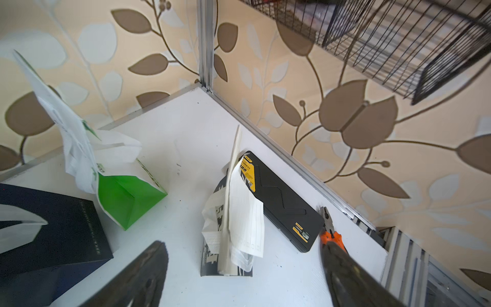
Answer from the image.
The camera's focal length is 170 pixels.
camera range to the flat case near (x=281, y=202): 15.7 inches
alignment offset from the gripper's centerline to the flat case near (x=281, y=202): right 3.4 inches; down 7.4 inches
